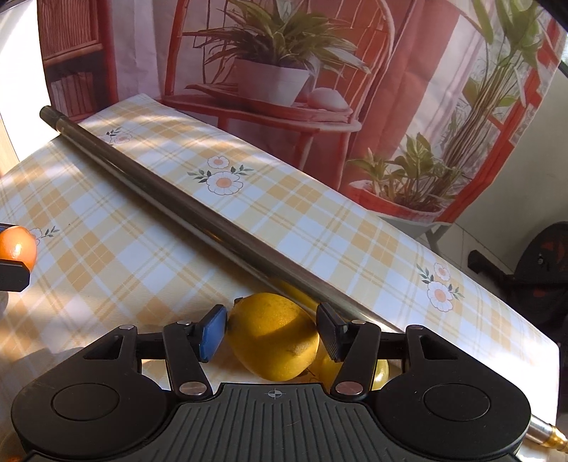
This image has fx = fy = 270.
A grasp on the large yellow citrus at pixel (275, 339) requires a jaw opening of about 0.05 m.
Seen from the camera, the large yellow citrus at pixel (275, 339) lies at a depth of 0.13 m.
